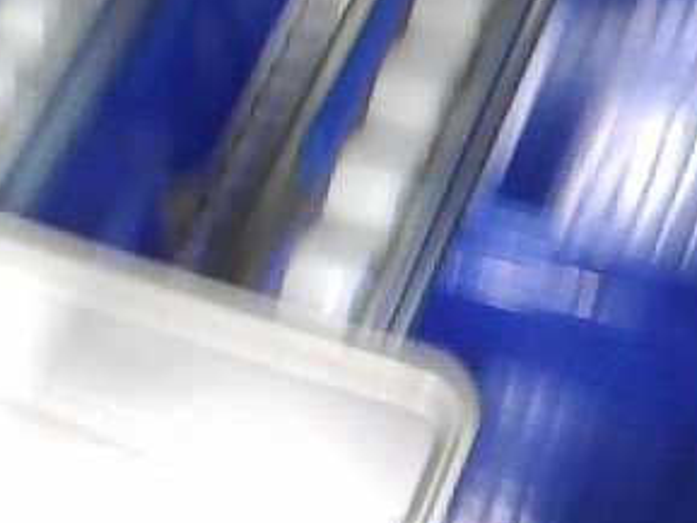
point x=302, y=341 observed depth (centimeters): 37
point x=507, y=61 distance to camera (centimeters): 40
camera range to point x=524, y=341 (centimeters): 87
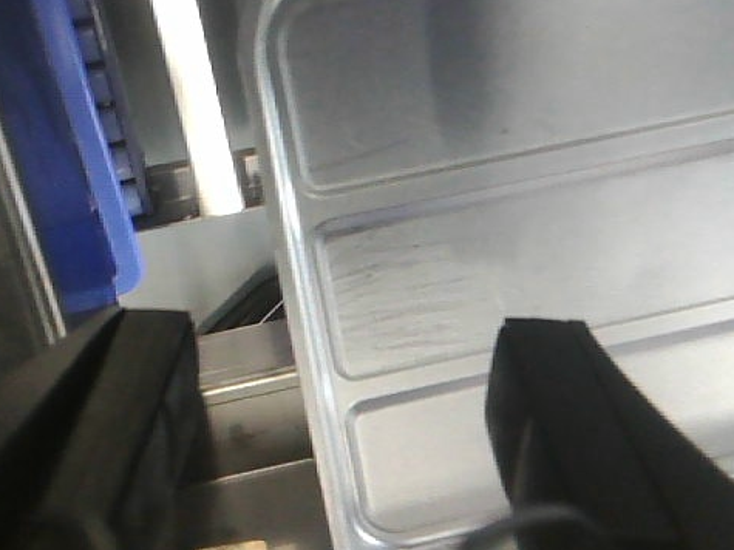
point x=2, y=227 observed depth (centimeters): 17
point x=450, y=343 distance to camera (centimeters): 19
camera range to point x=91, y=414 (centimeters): 9
